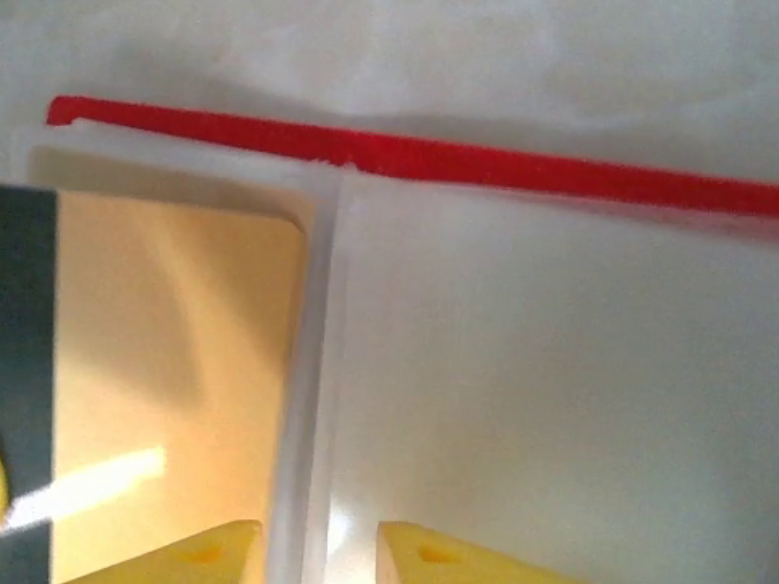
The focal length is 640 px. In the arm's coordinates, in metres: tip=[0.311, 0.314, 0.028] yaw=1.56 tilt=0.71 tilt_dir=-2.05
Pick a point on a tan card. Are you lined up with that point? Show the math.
Tan card: at (173, 355)
Going straight down, the gripper lands at: (353, 531)
Error right in the picture ≈ -0.024 m
Error up in the picture ≈ 0.028 m
Picture right, in the arm's axes = (cos(yaw), sin(yaw)) = (cos(1.56), sin(1.56)) = (0.011, 1.000)
Picture up, in the arm's axes = (-sin(yaw), cos(yaw)) = (-1.000, 0.011)
Move = error right × picture right + error up × picture up = -0.024 × (0.011, 1.000) + 0.028 × (-1.000, 0.011) = (-0.028, -0.024) m
Target = tip + move = (0.311, 0.314) + (-0.028, -0.024) = (0.283, 0.290) m
Length of the move = √((-0.028)² + (-0.024)²) = 0.037 m
Lined up (within 0.02 m)? 0.037 ≥ 0.02, so no
